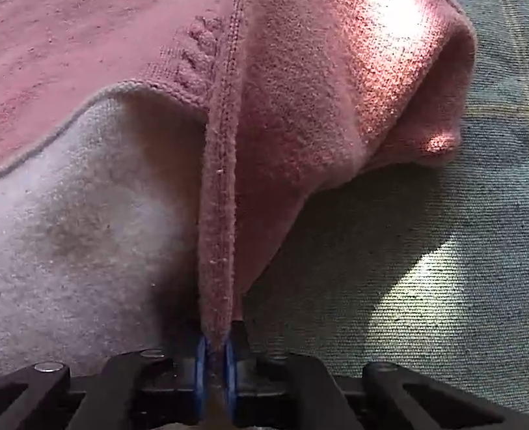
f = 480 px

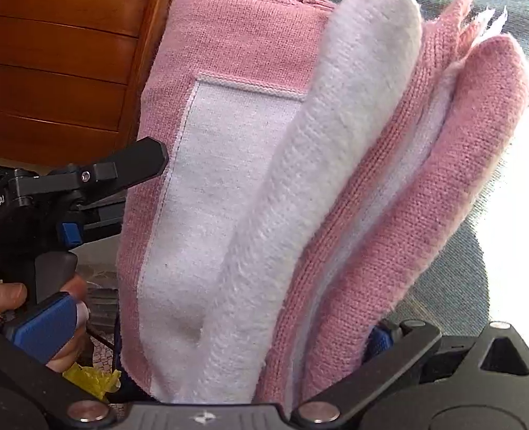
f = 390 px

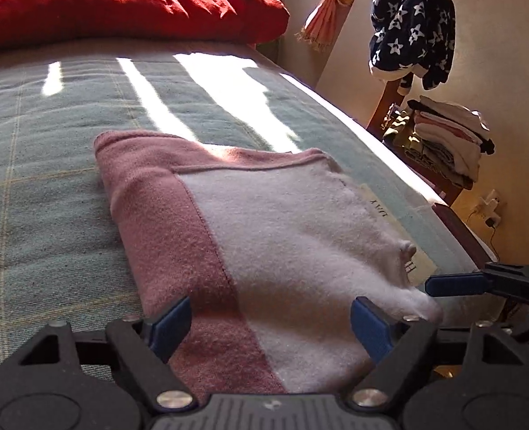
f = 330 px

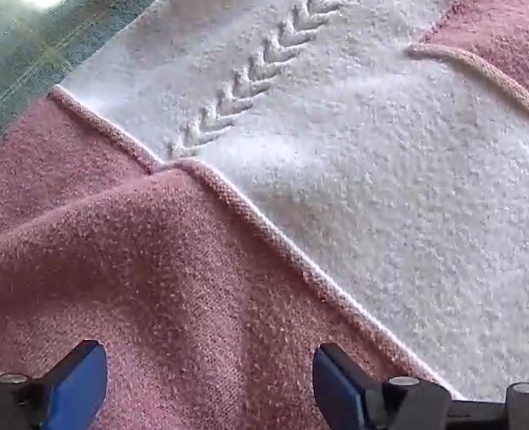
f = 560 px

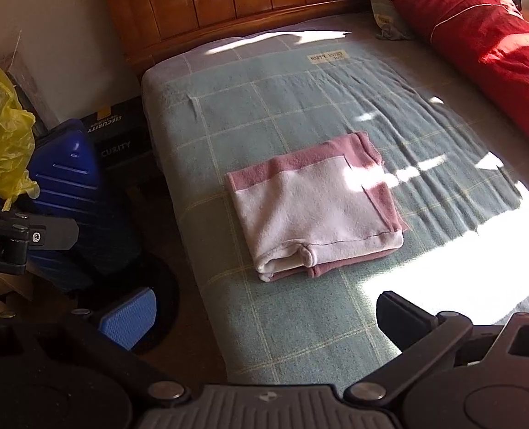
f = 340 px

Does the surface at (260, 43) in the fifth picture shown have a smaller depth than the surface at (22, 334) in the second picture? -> No.
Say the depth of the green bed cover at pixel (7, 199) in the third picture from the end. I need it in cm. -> ~24.0 cm.
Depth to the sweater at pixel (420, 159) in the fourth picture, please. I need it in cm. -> ~19.6 cm.
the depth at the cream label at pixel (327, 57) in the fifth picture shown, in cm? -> ~88.4 cm.
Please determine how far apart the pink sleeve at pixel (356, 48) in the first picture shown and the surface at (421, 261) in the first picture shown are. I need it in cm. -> ~10.0 cm.
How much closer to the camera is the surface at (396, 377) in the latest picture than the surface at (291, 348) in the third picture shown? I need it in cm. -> 13.7 cm.
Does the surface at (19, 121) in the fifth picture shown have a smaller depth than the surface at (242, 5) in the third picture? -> Yes.
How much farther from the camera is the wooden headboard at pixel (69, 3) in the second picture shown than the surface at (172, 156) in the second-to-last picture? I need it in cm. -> 52.5 cm.
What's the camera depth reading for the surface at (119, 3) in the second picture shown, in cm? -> ~80.7 cm.
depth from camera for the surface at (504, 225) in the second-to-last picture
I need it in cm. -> ~17.7 cm.
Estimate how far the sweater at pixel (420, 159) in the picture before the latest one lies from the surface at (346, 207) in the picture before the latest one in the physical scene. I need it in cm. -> ~3.2 cm.
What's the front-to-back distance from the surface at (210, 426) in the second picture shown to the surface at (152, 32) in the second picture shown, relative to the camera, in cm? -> ~81.7 cm.
